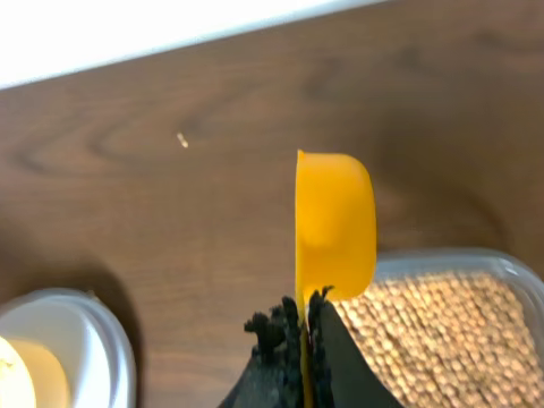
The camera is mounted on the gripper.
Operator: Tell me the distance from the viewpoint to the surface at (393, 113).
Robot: Approximately 33.5 cm.
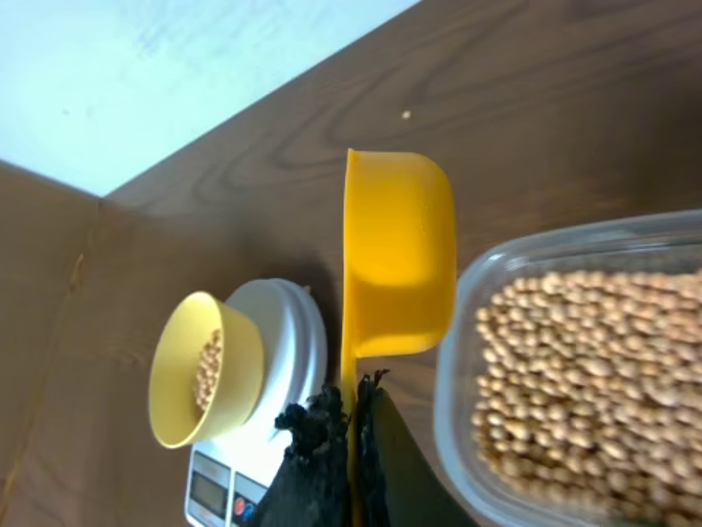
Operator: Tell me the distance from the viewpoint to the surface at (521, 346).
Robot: Approximately 21.3 cm.
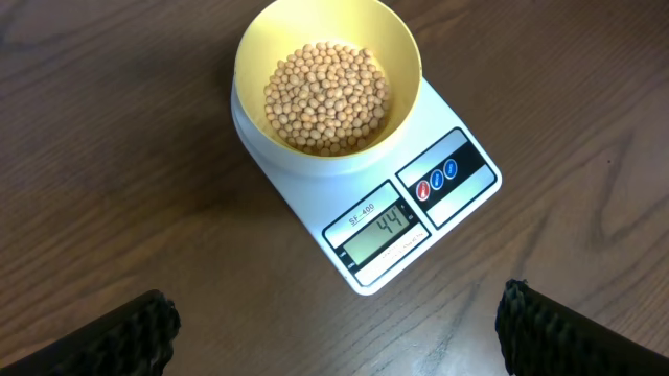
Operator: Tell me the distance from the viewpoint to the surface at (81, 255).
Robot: Approximately 26.9 cm.
